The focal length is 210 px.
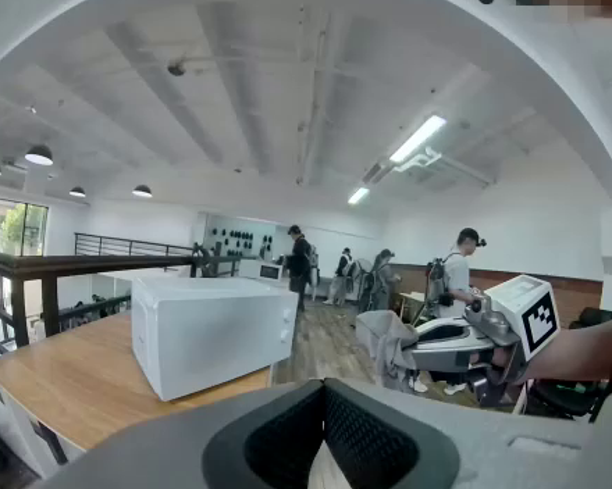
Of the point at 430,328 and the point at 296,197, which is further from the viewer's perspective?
the point at 296,197

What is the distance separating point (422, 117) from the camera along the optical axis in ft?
8.54

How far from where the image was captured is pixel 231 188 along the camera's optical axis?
5.82 meters

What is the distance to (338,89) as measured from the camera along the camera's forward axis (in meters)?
2.70

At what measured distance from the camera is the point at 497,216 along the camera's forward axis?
8.270 ft

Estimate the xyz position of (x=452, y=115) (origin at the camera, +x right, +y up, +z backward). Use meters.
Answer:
(1.702, 1.612, -2.039)

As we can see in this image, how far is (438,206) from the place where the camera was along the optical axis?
4039 mm

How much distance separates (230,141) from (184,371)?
5389mm

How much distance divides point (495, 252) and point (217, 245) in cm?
623.5

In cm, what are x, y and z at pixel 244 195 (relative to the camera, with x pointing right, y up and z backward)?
(-172.3, 139.3, -583.2)

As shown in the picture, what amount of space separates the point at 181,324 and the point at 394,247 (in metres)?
5.89

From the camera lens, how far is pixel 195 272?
195.1 cm

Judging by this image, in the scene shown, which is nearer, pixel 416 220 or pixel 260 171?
pixel 416 220

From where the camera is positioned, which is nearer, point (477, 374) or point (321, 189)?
point (477, 374)

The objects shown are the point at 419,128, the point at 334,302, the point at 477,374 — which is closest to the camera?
the point at 477,374

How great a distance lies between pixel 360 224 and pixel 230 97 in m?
4.37

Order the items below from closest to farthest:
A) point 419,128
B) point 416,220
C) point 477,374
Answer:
point 477,374
point 419,128
point 416,220

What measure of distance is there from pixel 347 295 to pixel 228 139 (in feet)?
16.35

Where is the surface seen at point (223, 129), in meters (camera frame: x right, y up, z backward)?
(-1.818, 2.538, -4.325)

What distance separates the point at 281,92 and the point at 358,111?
1231mm

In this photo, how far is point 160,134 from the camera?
4.42m

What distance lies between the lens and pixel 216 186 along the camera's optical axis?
579.7 centimetres

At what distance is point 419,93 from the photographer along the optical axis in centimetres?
229.0
